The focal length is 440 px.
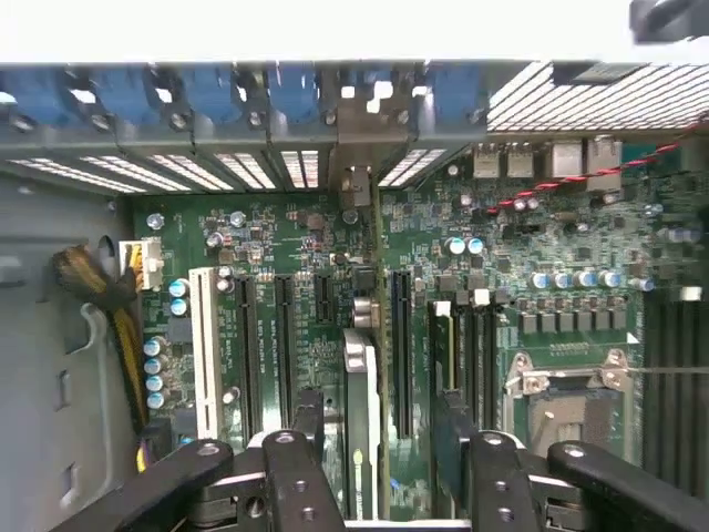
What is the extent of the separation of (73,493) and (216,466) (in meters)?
0.128

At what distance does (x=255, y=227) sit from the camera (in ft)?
0.748

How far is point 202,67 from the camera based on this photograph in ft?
0.337

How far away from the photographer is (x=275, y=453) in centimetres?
9.7

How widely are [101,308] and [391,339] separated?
139mm

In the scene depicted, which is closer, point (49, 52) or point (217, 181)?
point (49, 52)

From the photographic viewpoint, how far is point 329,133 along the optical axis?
0.400ft

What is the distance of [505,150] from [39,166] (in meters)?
0.199

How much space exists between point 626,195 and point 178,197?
244 millimetres

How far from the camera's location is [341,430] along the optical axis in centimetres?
23.6

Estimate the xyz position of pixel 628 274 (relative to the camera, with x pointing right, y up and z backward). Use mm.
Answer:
(156, -2, -244)

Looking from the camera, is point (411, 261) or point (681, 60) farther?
point (411, 261)

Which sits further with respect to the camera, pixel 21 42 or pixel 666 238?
pixel 666 238

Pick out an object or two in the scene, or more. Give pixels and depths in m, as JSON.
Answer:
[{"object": "gpu", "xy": [357, 388], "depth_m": 0.163}]

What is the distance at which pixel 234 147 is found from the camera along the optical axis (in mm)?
126

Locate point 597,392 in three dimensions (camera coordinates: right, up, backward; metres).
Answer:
(0.138, -0.069, -0.245)

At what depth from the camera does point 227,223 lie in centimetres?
22.7

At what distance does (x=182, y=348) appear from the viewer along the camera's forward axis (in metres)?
0.228
